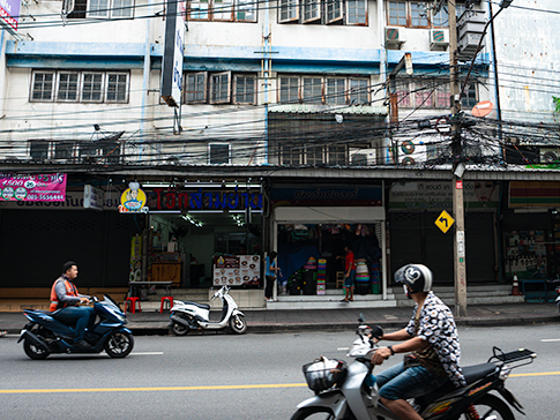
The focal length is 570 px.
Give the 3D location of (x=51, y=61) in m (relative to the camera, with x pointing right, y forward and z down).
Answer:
(-7.85, 19.83, -5.18)

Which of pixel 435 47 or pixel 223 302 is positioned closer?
pixel 223 302

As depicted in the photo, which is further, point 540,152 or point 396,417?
point 540,152

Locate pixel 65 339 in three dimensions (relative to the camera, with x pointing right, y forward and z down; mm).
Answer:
(-3597, 10171, 2158)

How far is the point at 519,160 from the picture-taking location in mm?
18805

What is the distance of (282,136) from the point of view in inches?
753

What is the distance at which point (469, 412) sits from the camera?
14.3ft

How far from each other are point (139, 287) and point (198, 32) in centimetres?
890

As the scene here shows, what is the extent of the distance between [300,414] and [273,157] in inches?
586

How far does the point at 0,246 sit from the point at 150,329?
836 cm

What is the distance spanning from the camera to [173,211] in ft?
57.0

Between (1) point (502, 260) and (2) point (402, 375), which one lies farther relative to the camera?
(1) point (502, 260)

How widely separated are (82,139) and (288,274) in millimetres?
8269

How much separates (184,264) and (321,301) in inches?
185

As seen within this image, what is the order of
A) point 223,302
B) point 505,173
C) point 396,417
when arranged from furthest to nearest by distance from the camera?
1. point 505,173
2. point 223,302
3. point 396,417

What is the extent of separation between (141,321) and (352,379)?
11.9 m

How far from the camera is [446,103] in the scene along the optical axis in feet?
65.7

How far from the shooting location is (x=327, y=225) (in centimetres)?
1873

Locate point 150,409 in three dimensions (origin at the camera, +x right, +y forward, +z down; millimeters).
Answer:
(-1385, 6556, 2149)

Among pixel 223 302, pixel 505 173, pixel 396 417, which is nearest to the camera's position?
pixel 396 417

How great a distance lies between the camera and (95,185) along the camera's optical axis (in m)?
17.1

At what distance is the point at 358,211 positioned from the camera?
1847 centimetres

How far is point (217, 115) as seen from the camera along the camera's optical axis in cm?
1954
